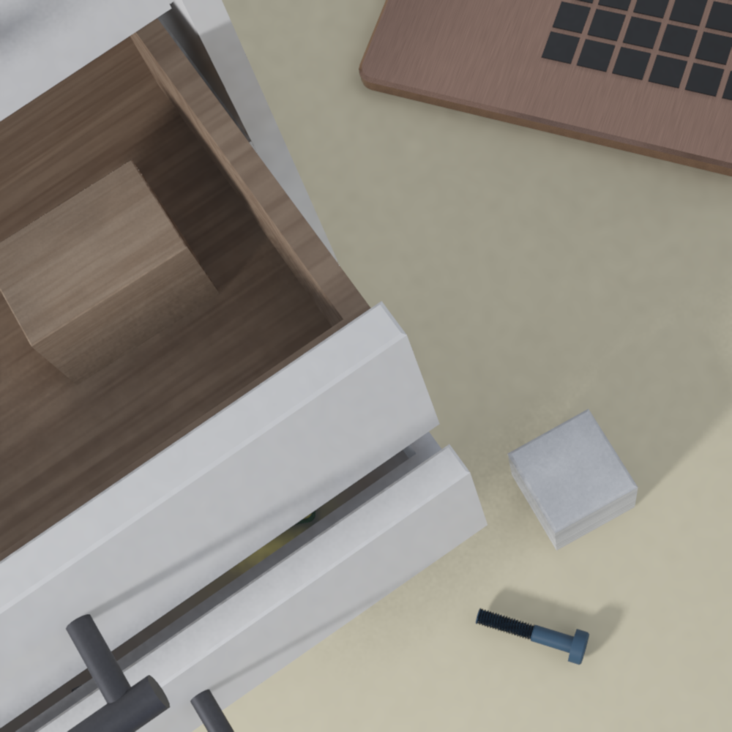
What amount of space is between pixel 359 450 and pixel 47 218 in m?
0.127

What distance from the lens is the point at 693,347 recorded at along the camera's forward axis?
621mm

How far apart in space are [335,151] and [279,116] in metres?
0.040

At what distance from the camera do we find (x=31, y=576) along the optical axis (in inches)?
12.91

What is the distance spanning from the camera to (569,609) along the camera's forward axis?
590 mm

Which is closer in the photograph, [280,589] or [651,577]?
[280,589]

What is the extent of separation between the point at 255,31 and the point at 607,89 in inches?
7.92

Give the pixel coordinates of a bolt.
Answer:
(538,634)

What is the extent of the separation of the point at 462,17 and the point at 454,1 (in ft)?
0.037

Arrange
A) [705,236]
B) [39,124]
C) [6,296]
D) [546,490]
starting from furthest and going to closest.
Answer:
[705,236], [546,490], [39,124], [6,296]

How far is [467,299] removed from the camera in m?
0.648

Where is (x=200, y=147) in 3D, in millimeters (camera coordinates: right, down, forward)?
(-59, -78, 457)

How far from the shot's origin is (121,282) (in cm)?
40.0

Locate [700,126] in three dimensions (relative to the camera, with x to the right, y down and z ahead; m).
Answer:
(0.169, -0.121, 0.645)

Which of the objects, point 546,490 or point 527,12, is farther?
point 527,12

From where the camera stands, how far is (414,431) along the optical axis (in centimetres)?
40.2

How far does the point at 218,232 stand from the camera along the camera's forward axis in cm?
44.5

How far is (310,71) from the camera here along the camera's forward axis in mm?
706
